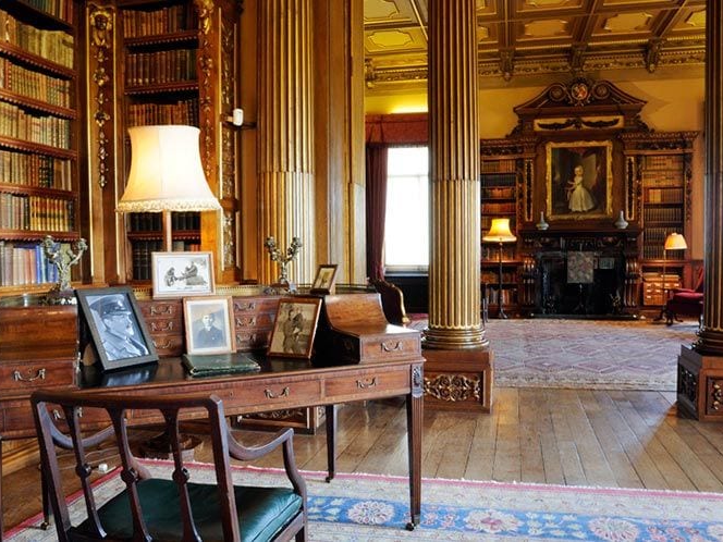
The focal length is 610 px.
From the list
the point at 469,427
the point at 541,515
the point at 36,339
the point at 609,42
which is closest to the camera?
the point at 36,339

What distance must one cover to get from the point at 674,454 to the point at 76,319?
3.24 metres

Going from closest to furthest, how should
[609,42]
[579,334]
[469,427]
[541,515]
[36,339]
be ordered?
[36,339]
[541,515]
[469,427]
[579,334]
[609,42]

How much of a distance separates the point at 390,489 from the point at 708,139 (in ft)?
11.2

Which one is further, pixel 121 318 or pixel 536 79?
pixel 536 79

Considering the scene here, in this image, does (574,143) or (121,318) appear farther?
(574,143)

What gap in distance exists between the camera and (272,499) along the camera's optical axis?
1.78 m

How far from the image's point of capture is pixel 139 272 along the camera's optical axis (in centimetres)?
465

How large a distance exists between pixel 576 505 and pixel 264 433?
6.70ft

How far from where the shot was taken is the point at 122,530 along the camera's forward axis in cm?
163

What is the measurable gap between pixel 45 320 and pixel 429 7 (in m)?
3.69

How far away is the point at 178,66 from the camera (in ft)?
14.7

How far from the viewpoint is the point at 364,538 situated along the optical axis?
8.25 feet

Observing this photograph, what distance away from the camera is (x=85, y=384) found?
6.65ft

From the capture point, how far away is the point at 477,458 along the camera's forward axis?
136 inches

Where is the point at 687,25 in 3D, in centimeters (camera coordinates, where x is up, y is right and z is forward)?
(380, 504, 925)

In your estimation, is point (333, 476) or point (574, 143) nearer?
point (333, 476)

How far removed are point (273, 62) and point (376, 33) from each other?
6.09 m

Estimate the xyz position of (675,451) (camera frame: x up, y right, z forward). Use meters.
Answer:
(-1.06, 1.85, 3.53)

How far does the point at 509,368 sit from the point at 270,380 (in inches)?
169

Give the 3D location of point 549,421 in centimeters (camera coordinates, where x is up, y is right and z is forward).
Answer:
(-105, 130, 418)

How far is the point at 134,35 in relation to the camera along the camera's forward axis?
4.47 m

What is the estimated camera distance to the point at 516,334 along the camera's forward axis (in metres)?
8.44
